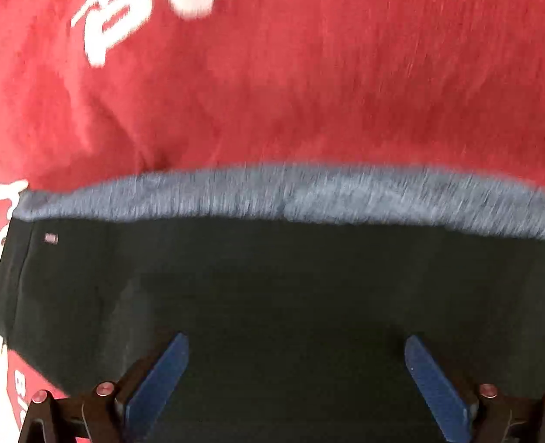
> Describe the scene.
A black fabric item with a grey band along its upper edge lies on a red cloth with white markings. Two gripper fingers with bluish pads reach in from the bottom corners of the view.
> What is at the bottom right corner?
A gripper finger
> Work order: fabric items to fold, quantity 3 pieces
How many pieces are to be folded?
3 pieces
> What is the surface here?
It is a red cloth with some white markings on it.
> What depth would a depth sensor at the camera report for the point at <293, 316>, in meters? Answer in JSON.
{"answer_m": 0.118}
> Find the distance between the red blanket at <336, 69> and the camera. Measure in meters. Answer in JSON.
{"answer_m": 0.119}
